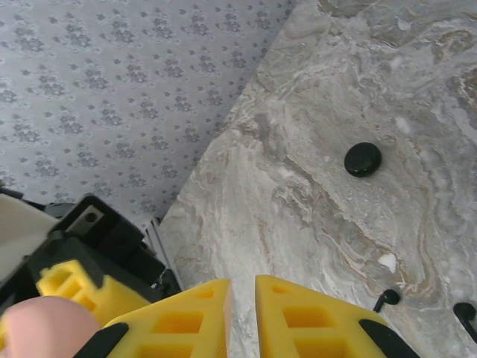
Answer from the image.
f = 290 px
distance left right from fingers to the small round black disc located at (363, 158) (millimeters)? 161 millimeters right
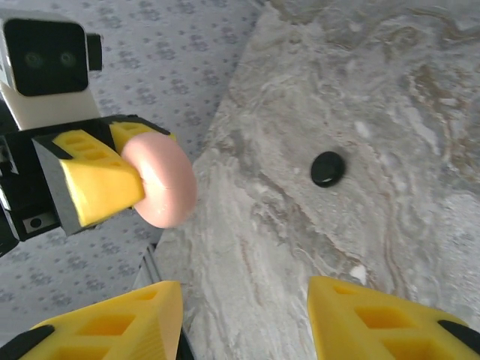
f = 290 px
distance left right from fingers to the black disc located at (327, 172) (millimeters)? 108 millimeters right
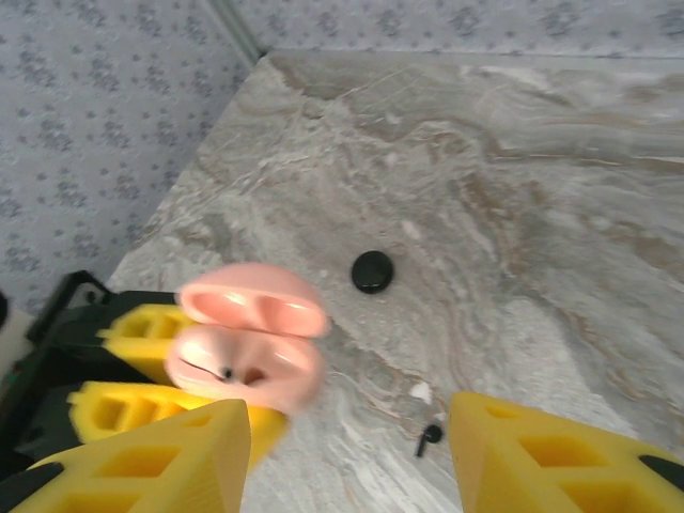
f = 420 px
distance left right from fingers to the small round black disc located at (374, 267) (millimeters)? 31 millimeters right
